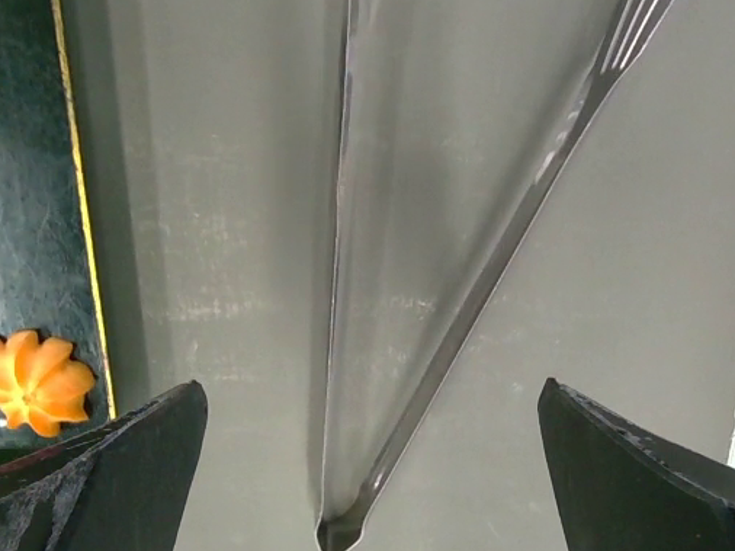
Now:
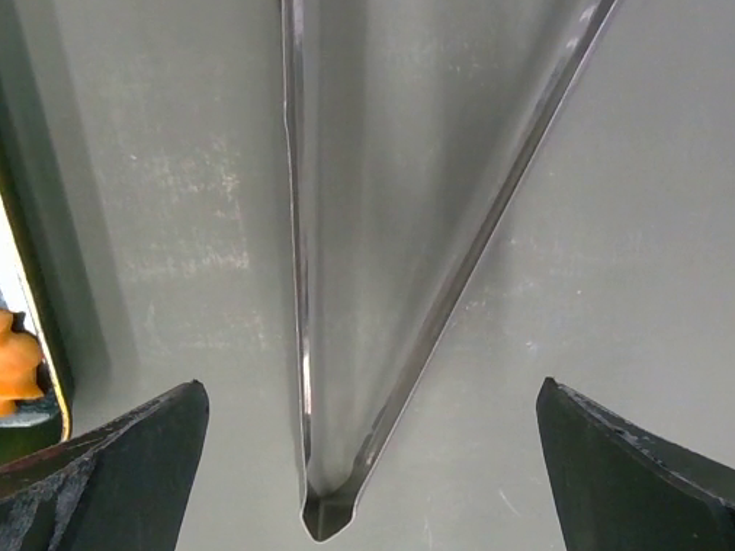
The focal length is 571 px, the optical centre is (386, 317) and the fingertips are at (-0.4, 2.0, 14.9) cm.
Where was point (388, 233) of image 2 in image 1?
[404, 285]
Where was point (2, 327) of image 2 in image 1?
[62, 355]
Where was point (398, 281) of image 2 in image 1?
[409, 327]
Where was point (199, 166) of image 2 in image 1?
[250, 225]
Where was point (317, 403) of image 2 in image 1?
[332, 433]
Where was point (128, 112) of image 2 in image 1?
[197, 178]
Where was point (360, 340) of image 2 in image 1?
[373, 377]
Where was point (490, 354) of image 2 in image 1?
[482, 392]
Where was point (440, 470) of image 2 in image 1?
[436, 497]
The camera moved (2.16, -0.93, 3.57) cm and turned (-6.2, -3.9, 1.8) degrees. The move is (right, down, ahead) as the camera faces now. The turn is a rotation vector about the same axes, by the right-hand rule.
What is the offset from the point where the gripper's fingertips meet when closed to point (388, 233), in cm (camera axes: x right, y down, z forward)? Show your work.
Same point in image 1: (404, 285)
Lens distortion: small
With the camera's turn undone = (404, 285) rotated by (6.2, 3.9, -1.8) degrees = (442, 221)
Disparity in x = 442 - 388 = 54 px
Pixels from centre = 442 - 386 = 56 px
Depth = (focal length * move right - pixels from centre * move ahead) / disparity = (571 * 2.16 - 56 * 3.57) / 54 = (1233.36 - 199.92) / 54 = 1033.44 / 54 = 19.1 cm
Right of the camera = (x - centre x) * depth / focal length = (388 - 386) * 19.1 / 571 = 0.1 cm
Down from the camera = (y - centre y) * depth / focal length = (233 - 317) * 19.1 / 571 = -2.8 cm
Offset = (right, down, depth) - fingertips = (0.1, -2.8, 19.1) - (-0.4, 2.0, 14.9) = (0.5, -4.8, 4.2) cm
Between the fingers? no
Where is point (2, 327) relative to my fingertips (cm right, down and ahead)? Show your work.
Same point in image 1: (62, 355)
Lens distortion: small
With the camera's turn undone = (62, 355) rotated by (6.2, 3.9, -1.8) degrees = (113, 302)
Disparity in x = 113 - 2 = 111 px
Pixels from centre = 113 - 386 = -273 px
Depth = (focal length * move right - pixels from centre * move ahead) / disparity = (571 * 2.16 - (-273) * 3.57) / 111 = (1233.36 - (-974.61)) / 111 = 2207.97 / 111 = 19.9 cm
Right of the camera: about -13.6 cm
Down from the camera: about 0.4 cm
Offset = (right, down, depth) - fingertips = (-13.6, 0.4, 19.9) - (-0.4, 2.0, 14.9) = (-13.2, -1.6, 5.0) cm
Between the fingers? no
